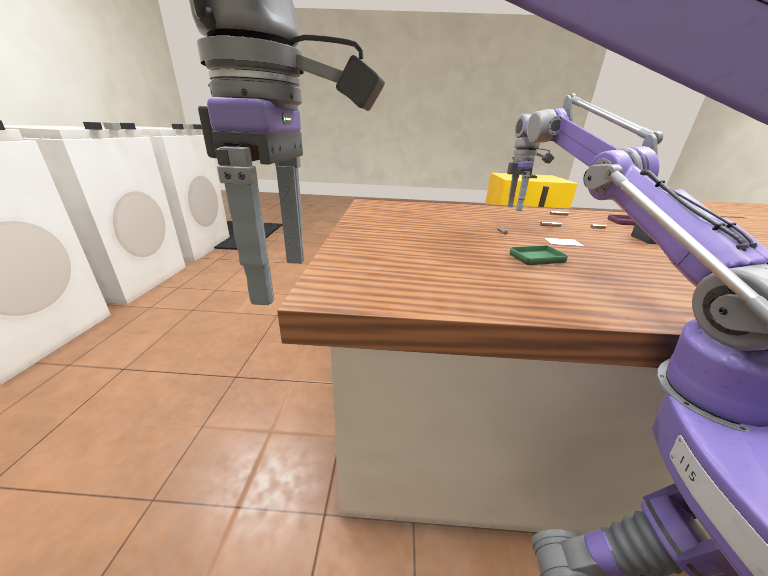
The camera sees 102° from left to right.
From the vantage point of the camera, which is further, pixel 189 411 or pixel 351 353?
pixel 189 411

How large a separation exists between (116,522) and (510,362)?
52.72 inches

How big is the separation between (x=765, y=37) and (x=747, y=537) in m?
0.530

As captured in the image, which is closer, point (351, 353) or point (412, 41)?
point (351, 353)

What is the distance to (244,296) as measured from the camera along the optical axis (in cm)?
235.3

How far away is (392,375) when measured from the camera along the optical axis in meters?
0.753

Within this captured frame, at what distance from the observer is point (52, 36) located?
2.609 metres

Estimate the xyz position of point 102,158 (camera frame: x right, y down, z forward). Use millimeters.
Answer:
(-1763, -811, 1944)

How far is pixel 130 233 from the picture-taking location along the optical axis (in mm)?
2173

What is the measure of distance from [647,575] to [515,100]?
24.482ft

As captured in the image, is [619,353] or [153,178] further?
[153,178]

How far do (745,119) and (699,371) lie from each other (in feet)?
14.479

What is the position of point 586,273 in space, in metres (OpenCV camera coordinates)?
(0.523, -0.037, 0.802)

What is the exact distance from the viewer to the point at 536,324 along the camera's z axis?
57.8 cm

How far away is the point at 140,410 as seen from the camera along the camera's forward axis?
4.599 ft

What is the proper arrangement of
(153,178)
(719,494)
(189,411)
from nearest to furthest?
1. (719,494)
2. (189,411)
3. (153,178)

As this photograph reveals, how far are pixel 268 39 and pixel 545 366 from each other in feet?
2.499

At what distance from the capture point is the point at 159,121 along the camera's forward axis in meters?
3.805

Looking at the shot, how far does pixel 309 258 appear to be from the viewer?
10.068 feet

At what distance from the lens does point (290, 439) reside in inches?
51.22

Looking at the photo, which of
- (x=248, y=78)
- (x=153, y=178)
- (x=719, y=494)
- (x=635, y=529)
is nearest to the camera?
(x=248, y=78)

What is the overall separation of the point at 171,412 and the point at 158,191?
72.31 inches

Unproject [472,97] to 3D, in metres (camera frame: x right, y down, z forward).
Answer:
(1.788, -3.849, 6.269)
